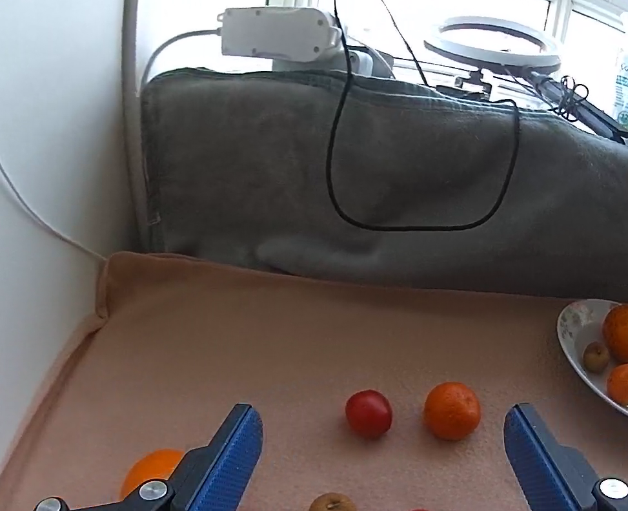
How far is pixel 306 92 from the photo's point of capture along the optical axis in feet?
1.039

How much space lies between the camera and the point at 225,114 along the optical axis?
330mm

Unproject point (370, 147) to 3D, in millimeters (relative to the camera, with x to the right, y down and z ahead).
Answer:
(44, -88, 311)

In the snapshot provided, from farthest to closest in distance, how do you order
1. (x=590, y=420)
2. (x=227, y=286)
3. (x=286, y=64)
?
1. (x=227, y=286)
2. (x=286, y=64)
3. (x=590, y=420)

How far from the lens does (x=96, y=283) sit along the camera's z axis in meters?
0.335

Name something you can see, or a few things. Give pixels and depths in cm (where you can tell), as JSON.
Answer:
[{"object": "orange", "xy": [149, 469], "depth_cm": 16.8}, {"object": "floral plate", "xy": [575, 328], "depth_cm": 31.6}, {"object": "ring light", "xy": [492, 45]}, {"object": "mandarin", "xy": [452, 409], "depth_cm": 23.3}, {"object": "black cable", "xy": [423, 228]}, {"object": "grey blanket", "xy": [455, 184], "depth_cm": 32.2}]

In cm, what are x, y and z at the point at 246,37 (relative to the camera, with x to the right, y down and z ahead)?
(-7.2, -20.6, 33.4)

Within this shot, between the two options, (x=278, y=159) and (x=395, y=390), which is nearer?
(x=395, y=390)

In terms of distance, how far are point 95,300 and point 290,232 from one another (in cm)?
20.0

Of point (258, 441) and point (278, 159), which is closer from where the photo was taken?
point (258, 441)

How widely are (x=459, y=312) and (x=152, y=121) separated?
343mm

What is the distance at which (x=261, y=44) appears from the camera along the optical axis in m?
0.330

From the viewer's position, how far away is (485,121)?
0.302m

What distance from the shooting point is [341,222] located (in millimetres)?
356

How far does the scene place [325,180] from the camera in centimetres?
33.5

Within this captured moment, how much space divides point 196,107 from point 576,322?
41.1 centimetres

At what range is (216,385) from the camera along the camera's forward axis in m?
0.280

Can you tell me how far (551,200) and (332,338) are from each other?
23.0 cm
